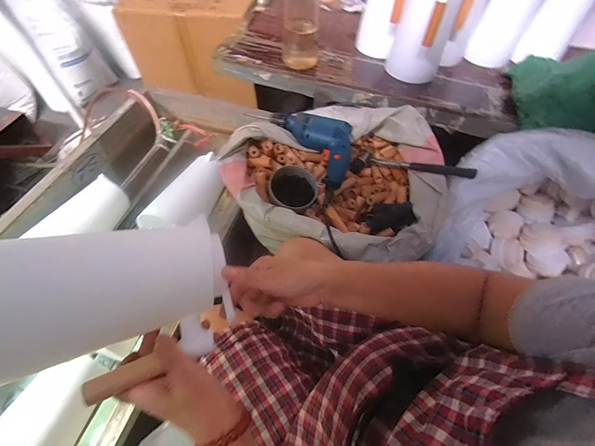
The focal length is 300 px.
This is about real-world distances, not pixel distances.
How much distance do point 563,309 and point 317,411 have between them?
295mm

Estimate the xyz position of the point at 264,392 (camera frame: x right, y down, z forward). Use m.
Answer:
(-0.046, 0.238, 0.418)

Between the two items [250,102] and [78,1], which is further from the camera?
[78,1]

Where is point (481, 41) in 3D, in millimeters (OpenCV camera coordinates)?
(611, -604, 993)

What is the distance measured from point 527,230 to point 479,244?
11.1 centimetres

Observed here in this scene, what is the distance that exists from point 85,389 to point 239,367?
20.7 centimetres

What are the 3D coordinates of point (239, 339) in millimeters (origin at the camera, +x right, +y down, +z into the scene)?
(-89, 179, 458)

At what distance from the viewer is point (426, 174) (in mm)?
644

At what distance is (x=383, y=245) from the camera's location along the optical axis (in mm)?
573

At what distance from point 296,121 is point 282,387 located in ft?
1.808

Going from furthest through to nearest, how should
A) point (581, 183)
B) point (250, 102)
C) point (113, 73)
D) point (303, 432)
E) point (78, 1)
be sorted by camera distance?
point (113, 73) → point (78, 1) → point (250, 102) → point (581, 183) → point (303, 432)

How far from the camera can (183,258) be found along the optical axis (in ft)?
1.116

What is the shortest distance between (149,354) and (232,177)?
15.67 inches

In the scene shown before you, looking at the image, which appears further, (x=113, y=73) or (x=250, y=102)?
(x=113, y=73)

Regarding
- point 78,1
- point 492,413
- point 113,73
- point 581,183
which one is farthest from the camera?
point 113,73

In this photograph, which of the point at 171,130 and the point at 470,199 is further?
the point at 171,130

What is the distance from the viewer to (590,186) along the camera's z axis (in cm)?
56.9

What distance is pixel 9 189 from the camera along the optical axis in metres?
1.205

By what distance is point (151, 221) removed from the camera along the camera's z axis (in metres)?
0.612

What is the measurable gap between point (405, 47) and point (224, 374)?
0.769 m

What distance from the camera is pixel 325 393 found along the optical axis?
398 millimetres

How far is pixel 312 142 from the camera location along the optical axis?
707 mm

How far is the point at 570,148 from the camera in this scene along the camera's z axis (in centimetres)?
56.3
